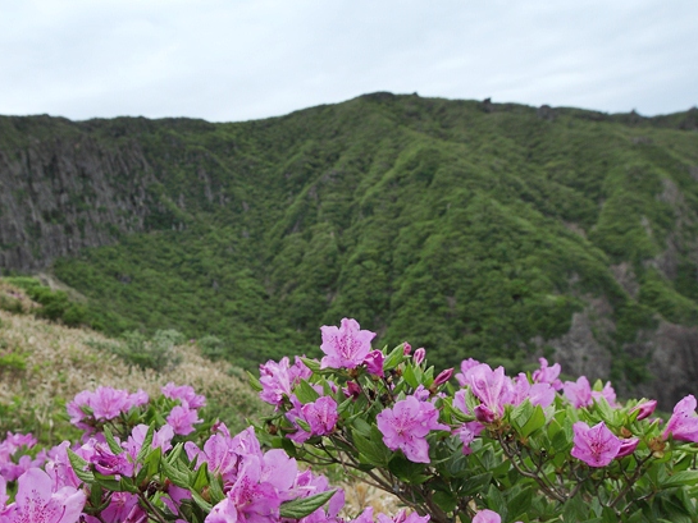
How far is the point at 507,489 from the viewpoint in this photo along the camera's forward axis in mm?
1736

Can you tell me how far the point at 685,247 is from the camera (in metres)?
83.9

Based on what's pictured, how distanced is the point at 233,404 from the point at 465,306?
57041 millimetres

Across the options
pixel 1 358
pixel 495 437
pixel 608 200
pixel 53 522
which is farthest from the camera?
pixel 608 200

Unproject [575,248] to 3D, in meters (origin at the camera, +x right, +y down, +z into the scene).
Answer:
(26.97, -1.10, 71.79)

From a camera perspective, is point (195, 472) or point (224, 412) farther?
point (224, 412)

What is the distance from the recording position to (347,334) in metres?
1.75

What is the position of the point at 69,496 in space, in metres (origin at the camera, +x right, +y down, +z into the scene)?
(-0.57, 0.48, 0.96)

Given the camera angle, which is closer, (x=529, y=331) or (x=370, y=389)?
(x=370, y=389)

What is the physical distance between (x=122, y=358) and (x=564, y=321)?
59.4 metres

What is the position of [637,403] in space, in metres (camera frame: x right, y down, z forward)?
(0.90, 0.47, 1.87)

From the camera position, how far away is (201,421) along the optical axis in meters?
1.95

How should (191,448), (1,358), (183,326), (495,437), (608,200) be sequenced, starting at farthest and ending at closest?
1. (608,200)
2. (183,326)
3. (1,358)
4. (495,437)
5. (191,448)

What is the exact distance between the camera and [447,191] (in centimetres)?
7822

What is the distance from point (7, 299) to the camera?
439 inches

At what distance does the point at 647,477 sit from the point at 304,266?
75.5 meters

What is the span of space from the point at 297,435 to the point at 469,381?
22.7 inches

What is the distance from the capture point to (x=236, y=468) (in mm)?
1115

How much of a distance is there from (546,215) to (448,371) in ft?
278

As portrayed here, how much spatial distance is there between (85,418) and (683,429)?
6.14ft

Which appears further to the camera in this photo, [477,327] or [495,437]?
[477,327]

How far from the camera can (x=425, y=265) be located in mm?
66869

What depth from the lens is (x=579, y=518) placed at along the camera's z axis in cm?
161
